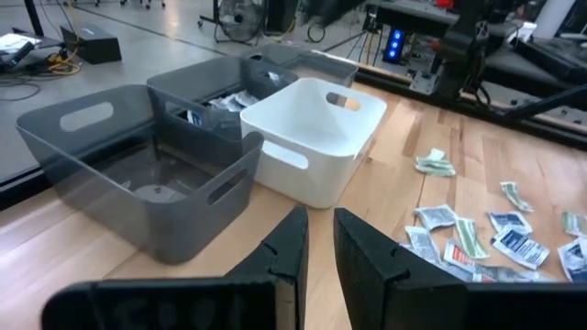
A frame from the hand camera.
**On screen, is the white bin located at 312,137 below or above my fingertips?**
above

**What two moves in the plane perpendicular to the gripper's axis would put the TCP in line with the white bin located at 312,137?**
1.5 cm to the right, 6.5 cm down

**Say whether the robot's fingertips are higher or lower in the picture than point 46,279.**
higher

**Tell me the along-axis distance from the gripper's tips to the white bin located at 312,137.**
38.1 cm

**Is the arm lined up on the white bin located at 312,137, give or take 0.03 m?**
nope

